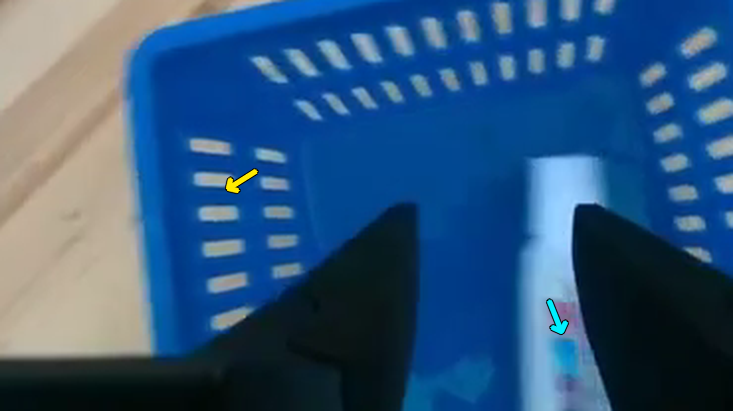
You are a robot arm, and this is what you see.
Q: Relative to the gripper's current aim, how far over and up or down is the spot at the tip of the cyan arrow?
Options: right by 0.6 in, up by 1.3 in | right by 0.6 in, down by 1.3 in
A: right by 0.6 in, down by 1.3 in
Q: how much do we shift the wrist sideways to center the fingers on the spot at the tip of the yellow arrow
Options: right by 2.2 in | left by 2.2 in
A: left by 2.2 in
